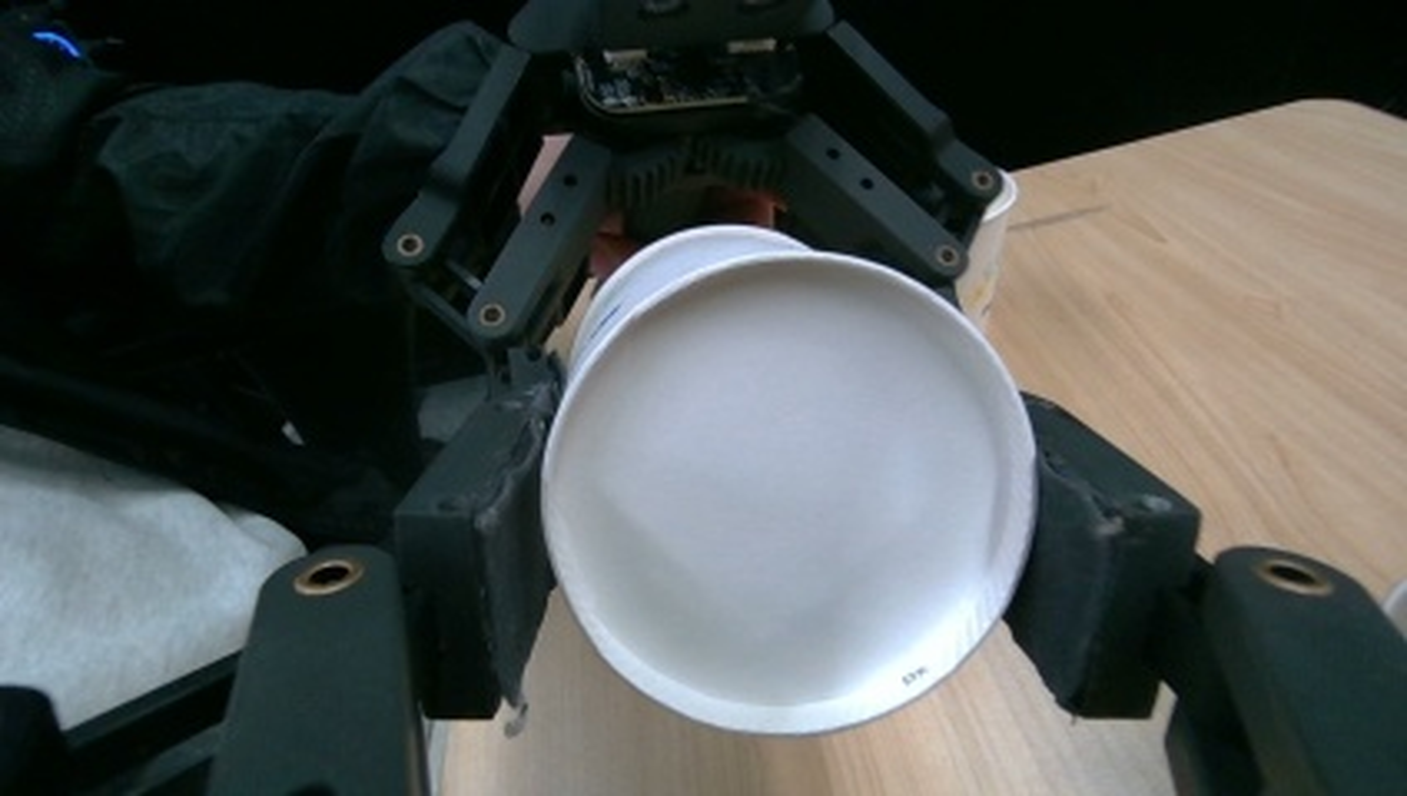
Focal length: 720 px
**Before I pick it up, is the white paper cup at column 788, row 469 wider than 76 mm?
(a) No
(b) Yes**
(a)

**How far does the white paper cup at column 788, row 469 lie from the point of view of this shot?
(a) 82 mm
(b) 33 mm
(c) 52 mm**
(a)

